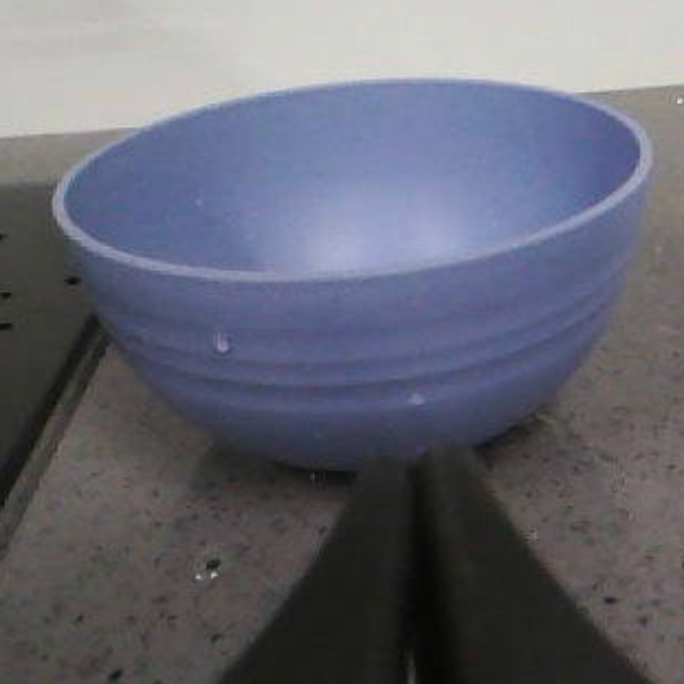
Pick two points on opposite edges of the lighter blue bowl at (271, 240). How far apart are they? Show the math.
Actual size ≈ 12.2 cm
Edges: (99, 314), (638, 228)
Apparent size = √((638 − 99)² + (314 − 228)²) = 546 px
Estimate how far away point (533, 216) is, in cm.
32.5
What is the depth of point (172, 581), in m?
0.240
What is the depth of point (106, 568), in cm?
24.5
